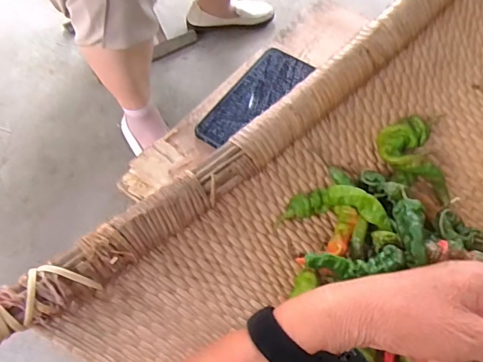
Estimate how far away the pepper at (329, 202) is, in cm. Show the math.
Edge pixels: (279, 218), (392, 228)
Physical span ≈ 10.7 cm
Span in the image = √((392 - 279)² + (228 - 218)²) = 113 px
Focal length ≈ 450 px
Distance = focal length × physical span / span in the image = 450 × 10.7 / 113 = 42.6 cm
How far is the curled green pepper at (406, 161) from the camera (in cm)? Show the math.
Edge pixels: (415, 115), (443, 205)
Physical span ≈ 9.8 cm
Span in the image = √((443 - 415)² + (205 - 115)²) = 94 px
Distance = focal length × physical span / span in the image = 450 × 9.8 / 94 = 46.9 cm
